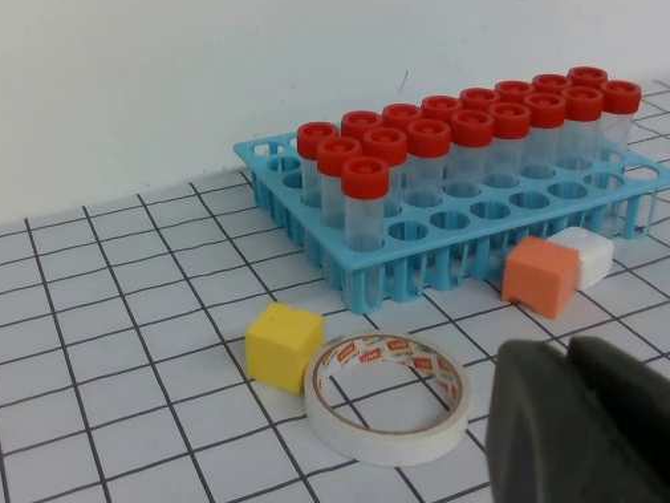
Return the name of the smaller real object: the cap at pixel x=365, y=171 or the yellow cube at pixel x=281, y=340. cap
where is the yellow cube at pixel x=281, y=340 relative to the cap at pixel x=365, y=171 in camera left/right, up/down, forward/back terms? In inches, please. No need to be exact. left: 2 / down: 4 / back: 2
